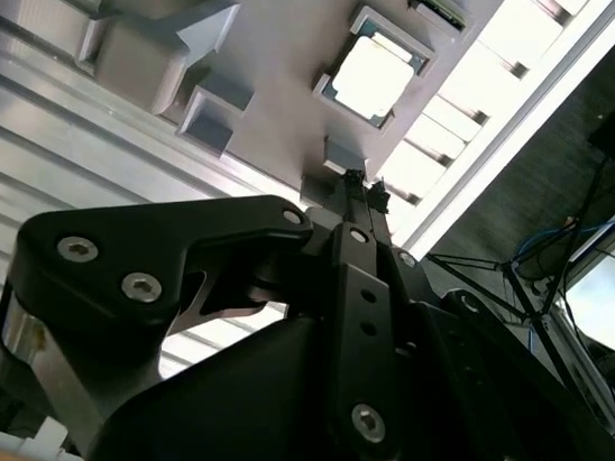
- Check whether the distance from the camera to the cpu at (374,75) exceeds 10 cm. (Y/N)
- Y
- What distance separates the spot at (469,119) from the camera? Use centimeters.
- 32.3 cm
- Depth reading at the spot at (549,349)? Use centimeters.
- 105.0 cm
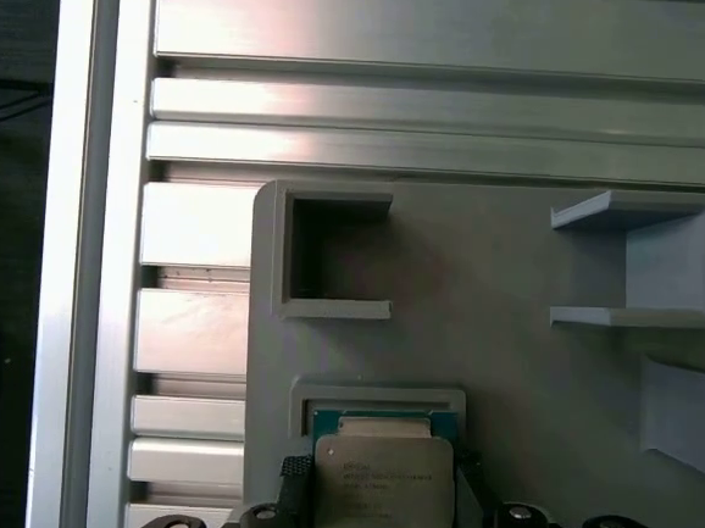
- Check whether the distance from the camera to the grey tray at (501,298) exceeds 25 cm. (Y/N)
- N
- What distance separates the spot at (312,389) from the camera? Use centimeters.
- 16.0 cm
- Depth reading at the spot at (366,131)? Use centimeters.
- 18.5 cm
